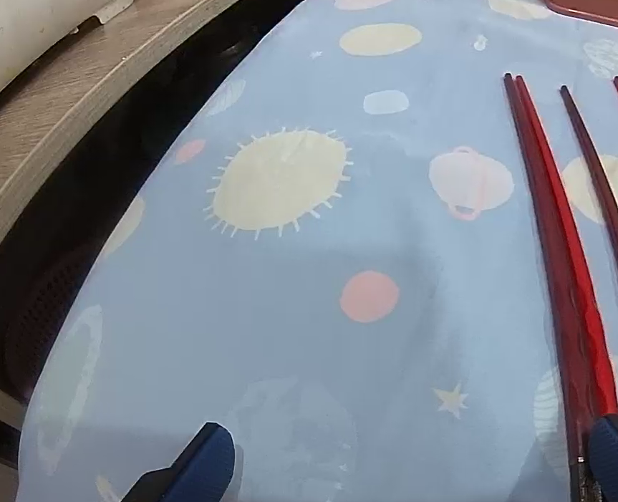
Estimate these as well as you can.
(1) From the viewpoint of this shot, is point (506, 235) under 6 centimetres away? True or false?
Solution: false
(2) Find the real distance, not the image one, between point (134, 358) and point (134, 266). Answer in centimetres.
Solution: 4.6 centimetres
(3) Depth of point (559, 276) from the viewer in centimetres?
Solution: 13.2 centimetres
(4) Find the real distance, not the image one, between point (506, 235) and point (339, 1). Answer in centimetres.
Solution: 27.3 centimetres
